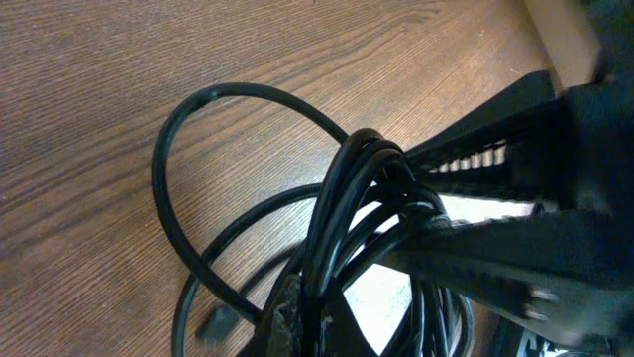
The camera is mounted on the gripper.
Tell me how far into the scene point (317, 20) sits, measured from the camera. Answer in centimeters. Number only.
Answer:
28.7
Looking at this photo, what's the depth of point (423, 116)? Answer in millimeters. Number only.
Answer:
354
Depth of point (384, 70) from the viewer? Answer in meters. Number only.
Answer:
0.329
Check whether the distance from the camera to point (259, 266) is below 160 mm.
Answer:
No.
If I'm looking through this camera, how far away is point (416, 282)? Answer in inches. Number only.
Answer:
5.5
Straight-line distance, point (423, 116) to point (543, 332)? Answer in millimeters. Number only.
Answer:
270
